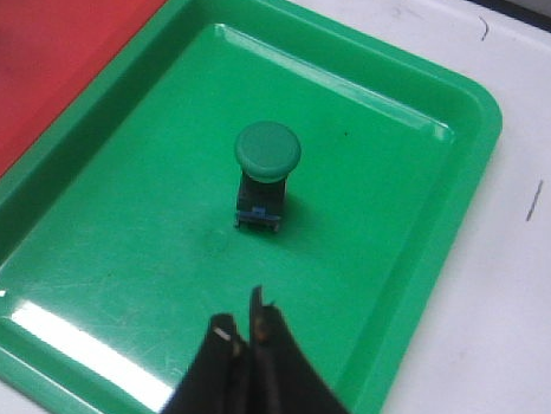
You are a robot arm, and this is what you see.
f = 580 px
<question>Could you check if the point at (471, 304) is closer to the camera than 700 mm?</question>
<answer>Yes.</answer>
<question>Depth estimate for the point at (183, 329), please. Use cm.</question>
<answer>34.6 cm.</answer>
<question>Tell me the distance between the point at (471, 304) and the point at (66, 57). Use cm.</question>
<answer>33.7 cm.</answer>
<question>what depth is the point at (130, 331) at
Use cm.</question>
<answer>34.2 cm.</answer>
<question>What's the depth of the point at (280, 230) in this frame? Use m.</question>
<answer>0.385 m.</answer>
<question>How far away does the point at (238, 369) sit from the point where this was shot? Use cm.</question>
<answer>9.0 cm.</answer>
